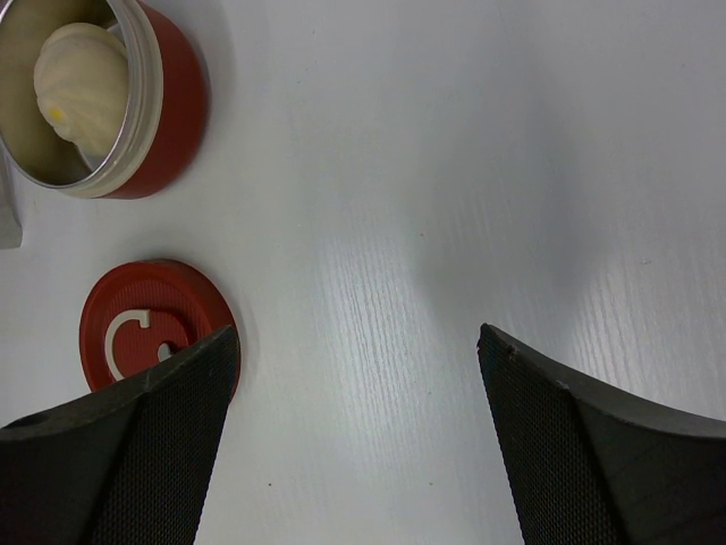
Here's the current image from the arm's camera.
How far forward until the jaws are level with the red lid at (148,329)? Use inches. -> ~2.8 inches
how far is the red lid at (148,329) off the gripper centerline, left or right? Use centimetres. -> 12.9 centimetres to the left
